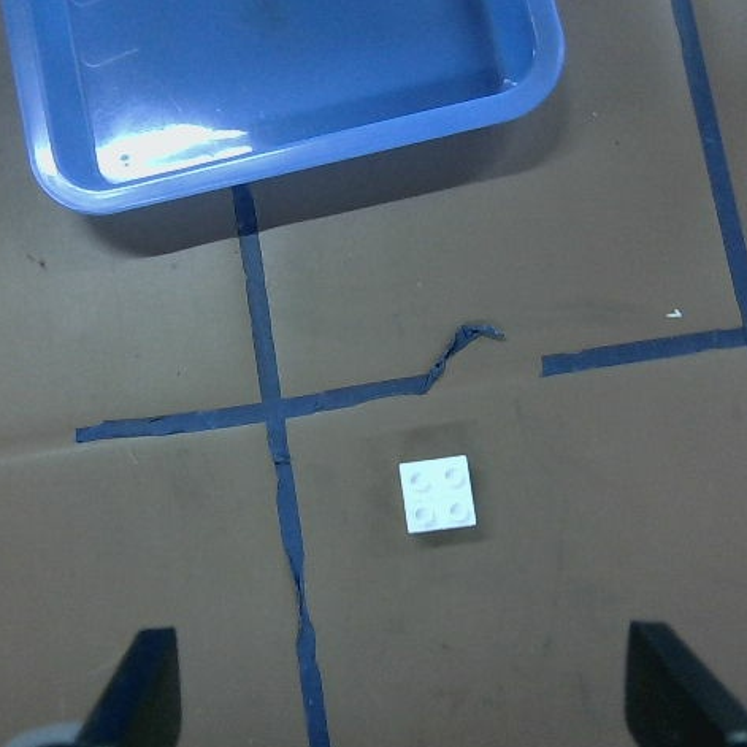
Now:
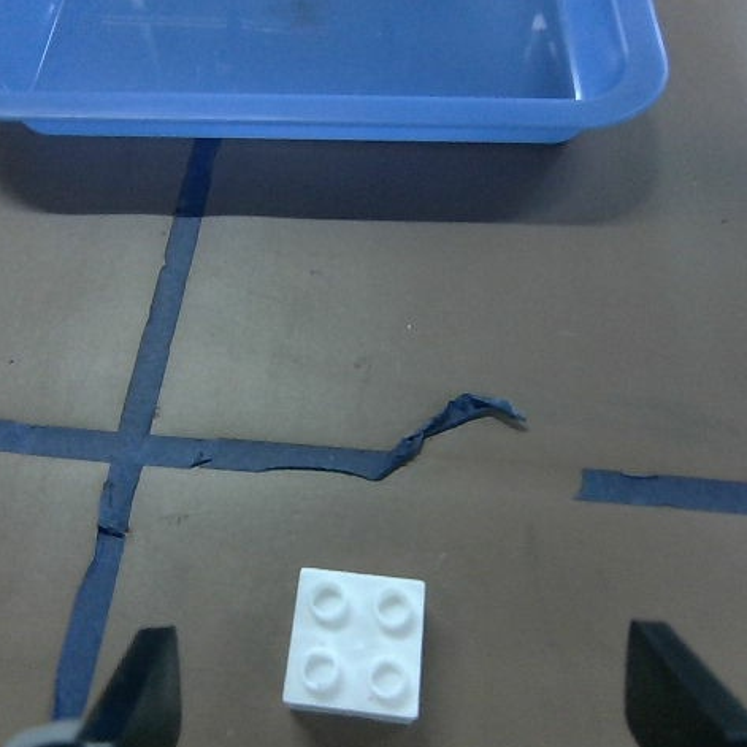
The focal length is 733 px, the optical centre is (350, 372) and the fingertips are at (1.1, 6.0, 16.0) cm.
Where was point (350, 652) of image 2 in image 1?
[435, 502]
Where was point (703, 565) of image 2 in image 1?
[617, 399]
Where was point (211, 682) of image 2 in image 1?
[364, 527]
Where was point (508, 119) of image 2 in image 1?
[455, 121]
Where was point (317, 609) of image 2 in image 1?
[414, 485]
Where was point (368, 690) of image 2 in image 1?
[449, 517]
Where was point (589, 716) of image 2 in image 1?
[562, 495]
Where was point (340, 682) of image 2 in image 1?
[434, 517]
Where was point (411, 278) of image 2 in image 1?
[411, 246]
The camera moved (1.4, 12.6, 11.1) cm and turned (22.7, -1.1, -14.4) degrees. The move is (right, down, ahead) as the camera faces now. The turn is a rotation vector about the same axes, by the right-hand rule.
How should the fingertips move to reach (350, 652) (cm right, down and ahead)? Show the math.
Same point in image 1: (435, 502)
Lens distortion: small
With the camera's turn undone = (435, 502) rotated by (-22.7, 1.1, 14.4) degrees = (383, 865)
Disparity in y = 865 - 652 = 213 px
Pixels from centre = 865 - 372 = 493 px
Depth = (focal length · move down - pixels from centre · move ahead) / disparity = (733 · 12.6 - 493 · 11.1) / 213 = (9235.8 - 5472.3) / 213 = 3763.5 / 213 = 17.7 cm
Right of the camera = (x - centre x) · depth / focal length = (350 - 350) · 17.7 / 733 = 0.0 cm
Down from the camera = (y - centre y) · depth / focal length = (652 - 372) · 17.7 / 733 = 6.8 cm
From the fingertips = (right, down, depth) - fingertips = (0.0, 6.8, 17.7) - (1.1, 6.0, 16.0) = (-1.1, 0.8, 1.7) cm
Between the fingers? no
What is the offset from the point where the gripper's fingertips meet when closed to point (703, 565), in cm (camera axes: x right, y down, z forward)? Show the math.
Same point in image 1: (617, 399)
Lens distortion: small
With the camera's turn undone = (617, 399) rotated by (-22.7, 1.1, 14.4) degrees = (610, 790)
Disparity in y = 790 - 565 = 225 px
Pixels from centre = 790 - 372 = 418 px
Depth = (focal length · move down - pixels from centre · move ahead) / disparity = (733 · 12.6 - 418 · 11.1) / 225 = (9235.8 - 4639.8) / 225 = 4596 / 225 = 20.4 cm
Right of the camera = (x - centre x) · depth / focal length = (703 - 350) · 20.4 / 733 = 9.8 cm
Down from the camera = (y - centre y) · depth / focal length = (565 - 372) · 20.4 / 733 = 5.4 cm
From the fingertips = (right, down, depth) - fingertips = (9.8, 5.4, 20.4) - (1.1, 6.0, 16.0) = (8.7, -0.6, 4.4) cm
Between the fingers? no
